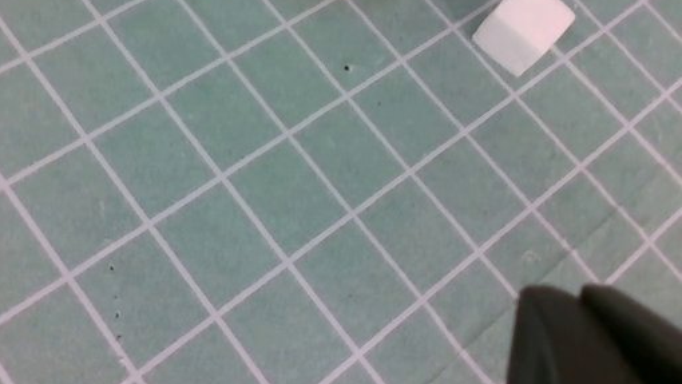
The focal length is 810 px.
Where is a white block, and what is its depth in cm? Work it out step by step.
Pixel: (526, 24)
Edge pixels: (500, 3), (546, 50)
Span in pixels = √((546 - 500)² + (50 - 3)²) = 66 px
Real span ≈ 3.3 cm
Depth = focal length · real span / span in pixels = 810 · 3.3 / 66 = 40.5 cm
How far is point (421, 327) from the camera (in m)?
0.362
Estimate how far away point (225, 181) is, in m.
0.369
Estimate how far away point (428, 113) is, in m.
0.409
